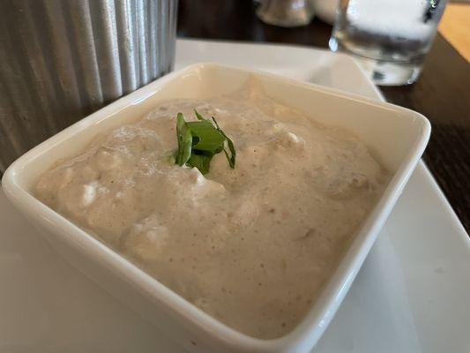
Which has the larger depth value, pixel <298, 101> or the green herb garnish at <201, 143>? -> pixel <298, 101>
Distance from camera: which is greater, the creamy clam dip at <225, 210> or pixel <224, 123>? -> pixel <224, 123>
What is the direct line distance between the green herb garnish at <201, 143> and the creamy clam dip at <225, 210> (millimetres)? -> 26
